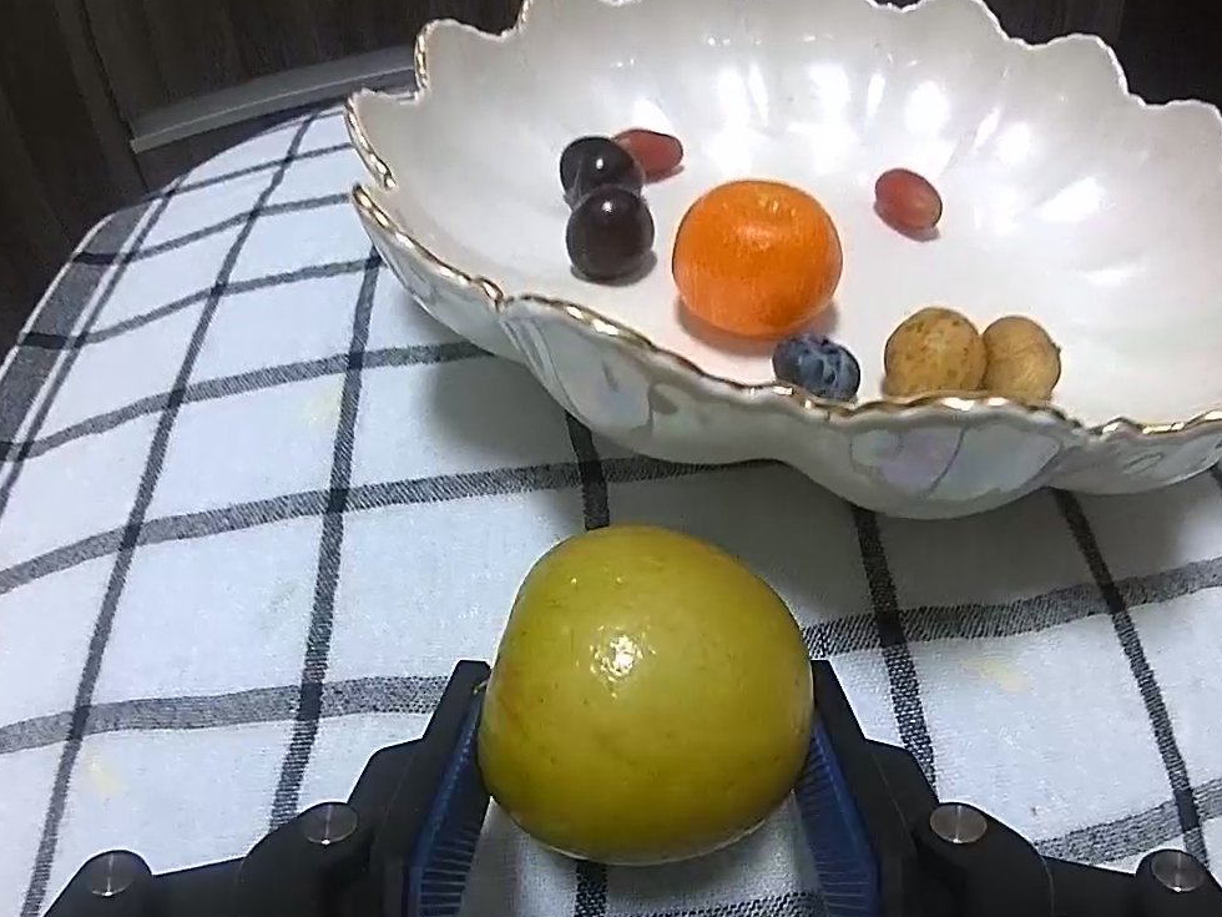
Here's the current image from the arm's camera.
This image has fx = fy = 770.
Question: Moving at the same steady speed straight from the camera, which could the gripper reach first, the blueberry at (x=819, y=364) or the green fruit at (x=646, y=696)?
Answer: the green fruit

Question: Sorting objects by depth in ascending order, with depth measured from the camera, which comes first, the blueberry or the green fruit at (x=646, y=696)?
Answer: the green fruit

